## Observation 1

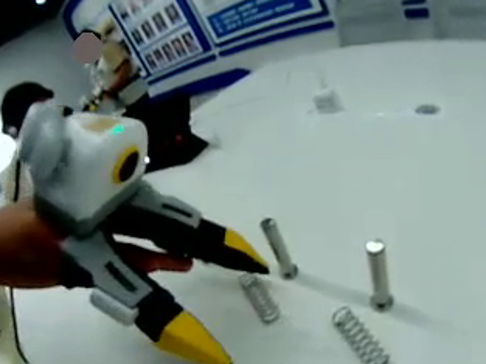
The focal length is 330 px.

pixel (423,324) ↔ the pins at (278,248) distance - 5 inches.
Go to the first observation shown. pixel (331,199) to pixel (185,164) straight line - 13 inches.
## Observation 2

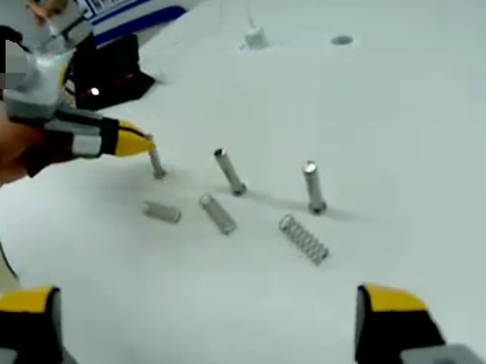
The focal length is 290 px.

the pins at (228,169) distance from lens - 11 inches.
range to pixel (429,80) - 12 inches.
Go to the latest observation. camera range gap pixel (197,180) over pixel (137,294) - 3 inches.
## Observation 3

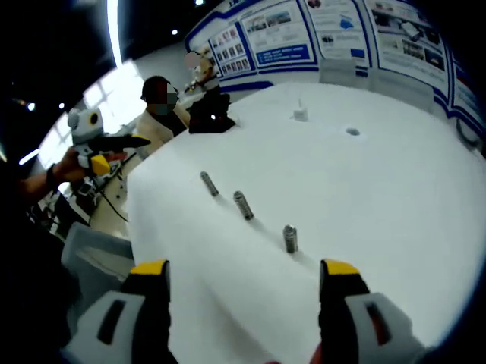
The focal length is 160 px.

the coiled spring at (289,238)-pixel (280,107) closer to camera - The coiled spring at (289,238).
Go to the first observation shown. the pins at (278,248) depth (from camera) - 10 inches.
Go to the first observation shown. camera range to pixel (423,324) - 7 inches.
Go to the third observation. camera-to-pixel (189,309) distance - 7 inches.
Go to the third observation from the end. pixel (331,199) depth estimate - 13 inches.
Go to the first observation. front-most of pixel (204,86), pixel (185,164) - Pixel (185,164).
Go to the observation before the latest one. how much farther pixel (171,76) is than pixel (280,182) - 11 inches.
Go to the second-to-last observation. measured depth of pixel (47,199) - 17 inches.
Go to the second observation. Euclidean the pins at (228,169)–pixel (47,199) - 14 inches.
